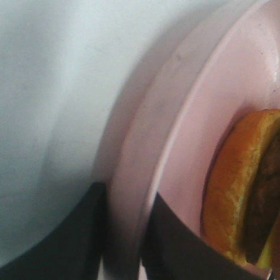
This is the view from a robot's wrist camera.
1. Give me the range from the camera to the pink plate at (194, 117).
The depth is 14.5 cm.
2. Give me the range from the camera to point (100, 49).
The depth is 10.2 cm.
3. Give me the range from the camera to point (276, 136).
The depth is 16.8 cm.
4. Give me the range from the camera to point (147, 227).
The depth is 9.2 cm.
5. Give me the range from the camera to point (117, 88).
The depth is 11.3 cm.
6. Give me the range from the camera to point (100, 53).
The depth is 10.2 cm.
